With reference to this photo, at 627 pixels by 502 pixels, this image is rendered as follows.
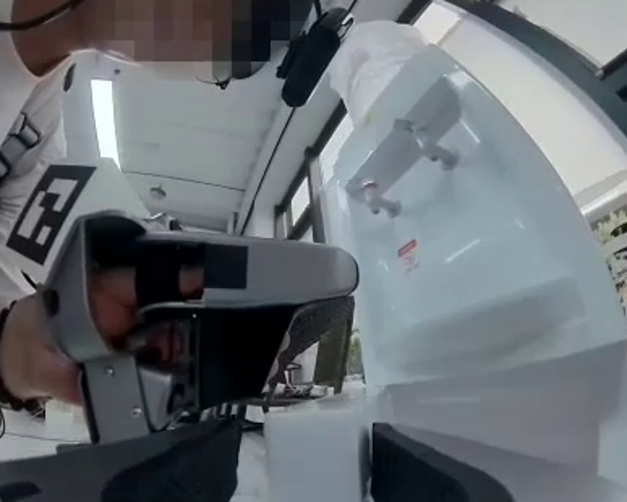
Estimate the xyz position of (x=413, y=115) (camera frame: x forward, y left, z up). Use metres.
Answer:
(0.331, -0.140, 0.197)

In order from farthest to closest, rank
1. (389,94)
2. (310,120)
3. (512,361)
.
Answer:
(310,120)
(389,94)
(512,361)

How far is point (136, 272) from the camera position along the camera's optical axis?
0.094 meters

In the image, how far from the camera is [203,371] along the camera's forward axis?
0.120 metres

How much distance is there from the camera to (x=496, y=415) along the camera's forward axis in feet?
0.585

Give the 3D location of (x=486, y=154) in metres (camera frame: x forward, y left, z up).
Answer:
(0.250, -0.194, 0.118)

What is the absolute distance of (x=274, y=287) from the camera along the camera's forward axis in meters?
0.103

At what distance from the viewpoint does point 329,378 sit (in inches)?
25.33

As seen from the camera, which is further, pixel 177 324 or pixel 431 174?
pixel 431 174

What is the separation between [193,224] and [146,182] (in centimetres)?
103.1

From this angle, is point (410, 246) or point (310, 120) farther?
point (310, 120)

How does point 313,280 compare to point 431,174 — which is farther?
point 431,174

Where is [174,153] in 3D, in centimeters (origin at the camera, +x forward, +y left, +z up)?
(263.0, 157.3, 119.5)

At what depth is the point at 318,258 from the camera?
0.371 ft

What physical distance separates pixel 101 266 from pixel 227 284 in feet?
0.199

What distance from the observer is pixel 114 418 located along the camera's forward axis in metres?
0.076

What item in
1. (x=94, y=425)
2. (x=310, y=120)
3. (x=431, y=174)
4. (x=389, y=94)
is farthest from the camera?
(x=310, y=120)

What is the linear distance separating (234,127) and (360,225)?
8.561ft

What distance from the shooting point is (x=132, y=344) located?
3.62 inches

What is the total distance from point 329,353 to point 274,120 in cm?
229.0

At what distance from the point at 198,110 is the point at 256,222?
1376 millimetres

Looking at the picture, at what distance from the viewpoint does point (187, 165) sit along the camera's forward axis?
2.821 m

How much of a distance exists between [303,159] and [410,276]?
251.0 centimetres
